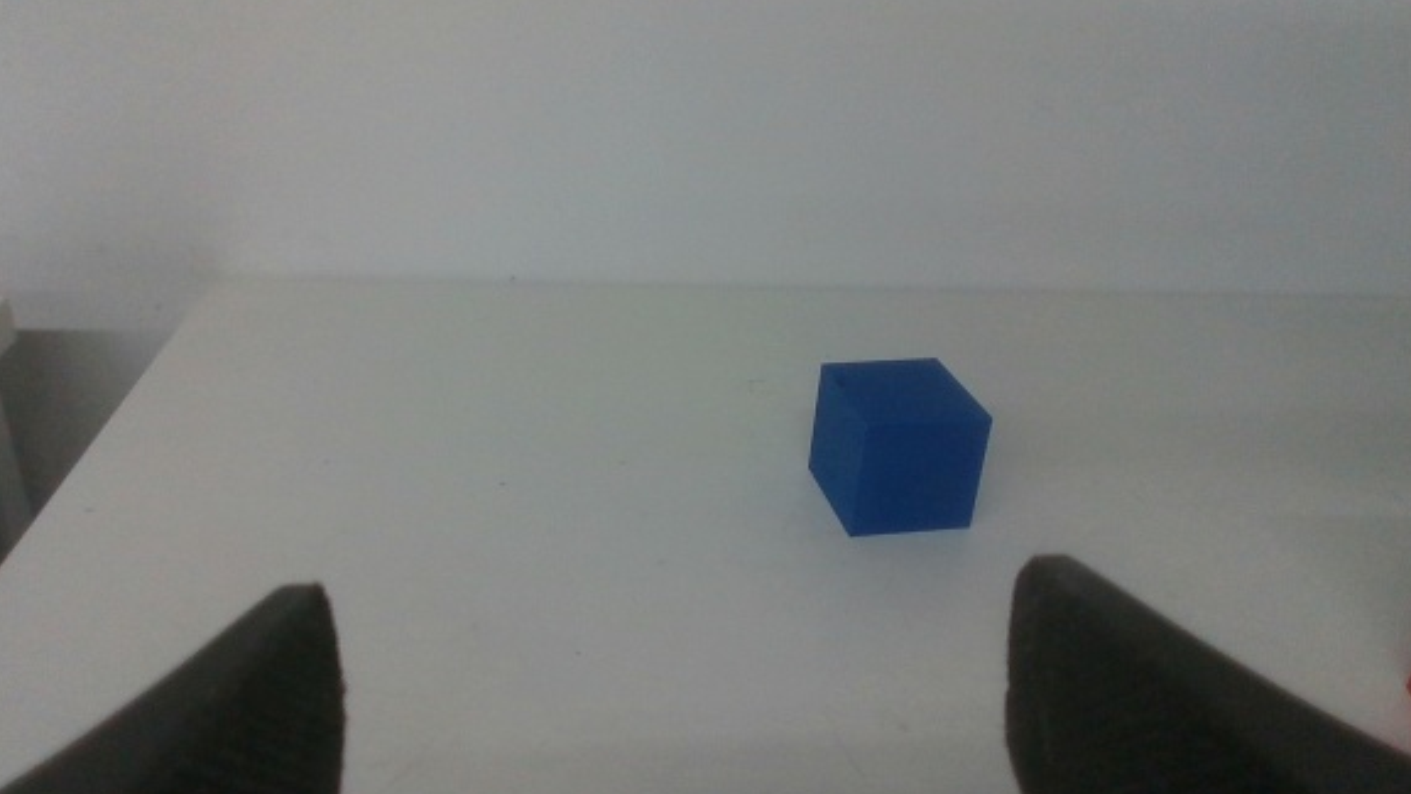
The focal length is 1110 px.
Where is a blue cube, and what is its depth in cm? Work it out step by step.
Location: (900, 444)
Edge pixels: (896, 362), (904, 533)
Span in pixels = √((904 − 896)² + (533 − 362)²) = 171 px
Real span ≈ 7.0 cm
Depth = focal length × real span ÷ span in pixels = 1110 × 7.0 ÷ 171 = 45.4 cm
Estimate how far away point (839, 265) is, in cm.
67.2
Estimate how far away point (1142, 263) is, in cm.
67.7
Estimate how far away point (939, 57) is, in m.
0.613
